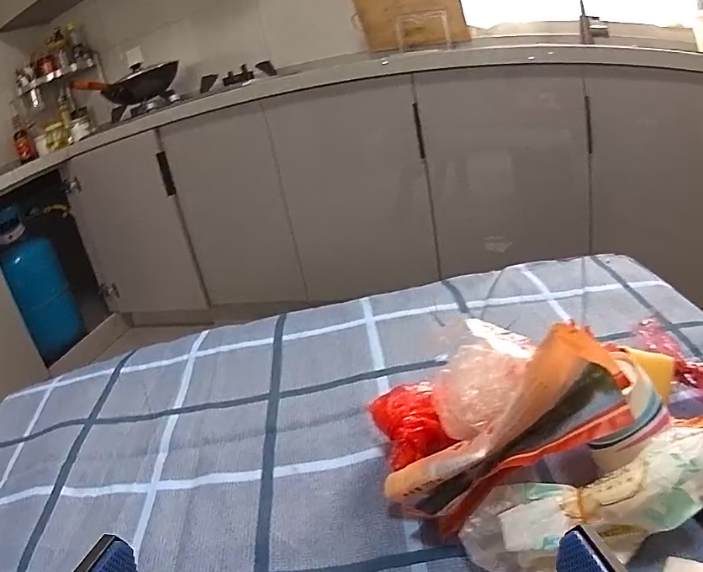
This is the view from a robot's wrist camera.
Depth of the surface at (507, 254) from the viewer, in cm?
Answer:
138.3
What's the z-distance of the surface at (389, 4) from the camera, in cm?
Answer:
155.6
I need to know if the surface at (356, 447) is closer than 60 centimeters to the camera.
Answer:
yes
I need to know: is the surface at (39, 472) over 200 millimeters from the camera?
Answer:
yes
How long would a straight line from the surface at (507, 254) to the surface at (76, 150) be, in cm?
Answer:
149.1
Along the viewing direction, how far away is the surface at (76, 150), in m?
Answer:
1.656
